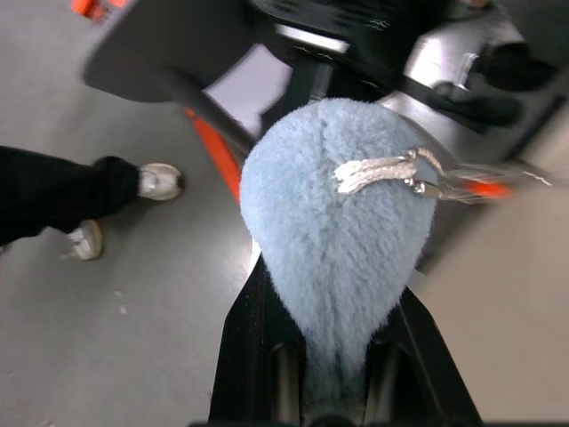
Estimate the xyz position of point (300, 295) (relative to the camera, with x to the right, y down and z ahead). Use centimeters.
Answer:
(0.4, 1.5, 6.4)

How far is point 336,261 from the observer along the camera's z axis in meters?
0.062

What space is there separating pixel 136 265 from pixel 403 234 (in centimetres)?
104.1

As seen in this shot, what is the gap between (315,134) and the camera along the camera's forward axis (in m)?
0.067

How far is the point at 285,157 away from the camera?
66mm

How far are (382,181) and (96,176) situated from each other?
0.993 metres

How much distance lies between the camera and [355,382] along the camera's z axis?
0.065 meters

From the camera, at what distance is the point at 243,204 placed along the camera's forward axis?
73 millimetres

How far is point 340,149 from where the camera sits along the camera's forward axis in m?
0.066

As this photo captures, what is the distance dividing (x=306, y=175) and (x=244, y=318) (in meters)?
0.029

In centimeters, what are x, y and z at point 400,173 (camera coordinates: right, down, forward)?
(2.3, -0.8, 6.6)

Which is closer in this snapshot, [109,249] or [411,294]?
[411,294]

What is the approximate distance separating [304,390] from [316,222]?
0.105ft

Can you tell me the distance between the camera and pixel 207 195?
3.063 feet

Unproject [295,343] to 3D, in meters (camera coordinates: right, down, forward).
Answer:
(0.003, 0.022, 0.060)

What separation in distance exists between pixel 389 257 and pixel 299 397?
0.031 metres

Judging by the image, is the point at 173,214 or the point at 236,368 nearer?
the point at 236,368

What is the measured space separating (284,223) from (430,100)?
886 mm

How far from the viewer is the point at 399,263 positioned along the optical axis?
0.064m

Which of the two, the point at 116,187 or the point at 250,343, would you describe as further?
the point at 116,187

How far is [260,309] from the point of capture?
0.066 meters
